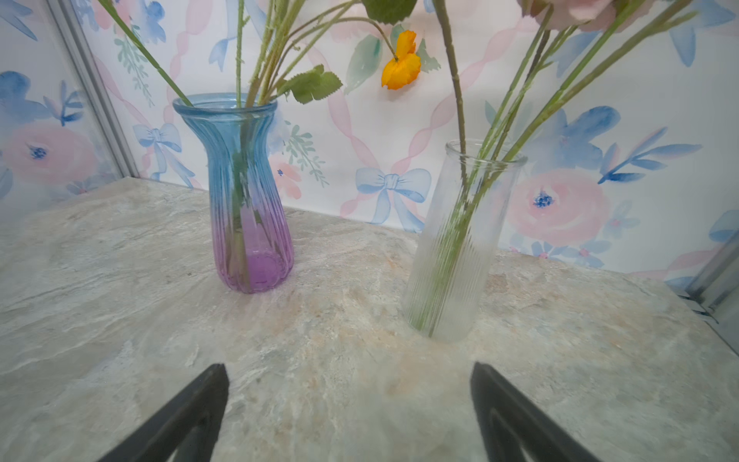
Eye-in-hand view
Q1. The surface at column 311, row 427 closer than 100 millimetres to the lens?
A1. no

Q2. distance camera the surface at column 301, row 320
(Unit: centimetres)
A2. 32.5 centimetres

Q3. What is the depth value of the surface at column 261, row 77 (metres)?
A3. 0.243 metres

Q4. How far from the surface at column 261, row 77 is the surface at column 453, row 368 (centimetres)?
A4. 34.0 centimetres

